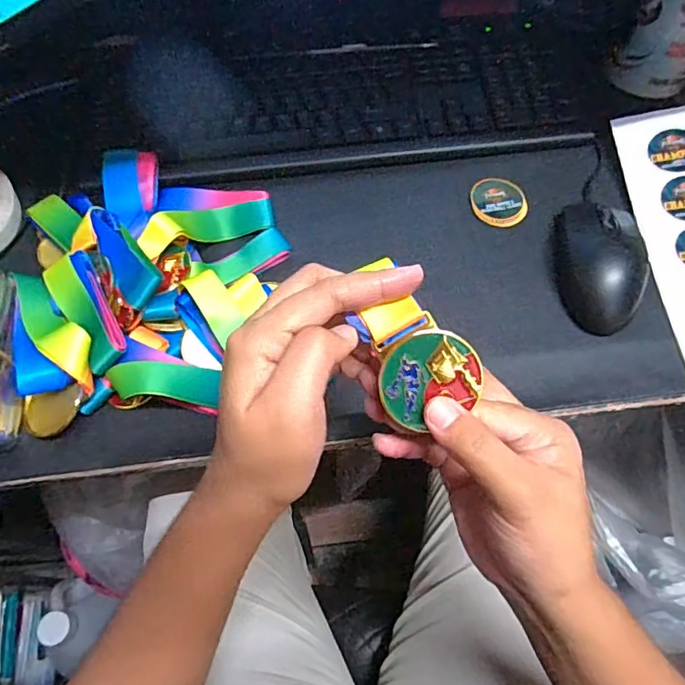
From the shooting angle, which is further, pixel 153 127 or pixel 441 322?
pixel 153 127

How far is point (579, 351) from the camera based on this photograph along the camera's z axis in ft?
1.255

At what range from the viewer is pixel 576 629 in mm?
245

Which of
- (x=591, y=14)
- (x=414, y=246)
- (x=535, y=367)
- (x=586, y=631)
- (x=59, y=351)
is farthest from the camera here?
(x=591, y=14)

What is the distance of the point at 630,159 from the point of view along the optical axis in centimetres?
45.5

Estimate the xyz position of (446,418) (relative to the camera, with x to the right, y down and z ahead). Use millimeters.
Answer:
(48, 35, 239)

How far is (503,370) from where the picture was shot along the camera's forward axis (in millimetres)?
374

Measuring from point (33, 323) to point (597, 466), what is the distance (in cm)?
63.9

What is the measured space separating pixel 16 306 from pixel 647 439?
0.649m

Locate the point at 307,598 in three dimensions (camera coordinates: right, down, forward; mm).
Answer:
(-34, 247, 507)

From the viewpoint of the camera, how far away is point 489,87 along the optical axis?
473mm

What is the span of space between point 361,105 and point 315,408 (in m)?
0.342

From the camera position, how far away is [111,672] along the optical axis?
0.824ft

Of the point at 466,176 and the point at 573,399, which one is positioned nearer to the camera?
the point at 573,399

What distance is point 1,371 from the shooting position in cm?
34.1

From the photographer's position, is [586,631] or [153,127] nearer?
[586,631]

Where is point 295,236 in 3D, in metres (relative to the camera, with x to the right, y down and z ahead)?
(-0.039, -0.087, 0.430)

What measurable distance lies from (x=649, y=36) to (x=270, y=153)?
355mm

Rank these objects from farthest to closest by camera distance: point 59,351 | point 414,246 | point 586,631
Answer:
point 414,246
point 59,351
point 586,631

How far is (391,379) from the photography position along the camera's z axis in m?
0.243

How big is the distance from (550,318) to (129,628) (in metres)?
0.336

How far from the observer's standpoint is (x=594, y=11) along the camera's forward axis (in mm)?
482

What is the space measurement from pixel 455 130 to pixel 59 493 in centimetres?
51.8
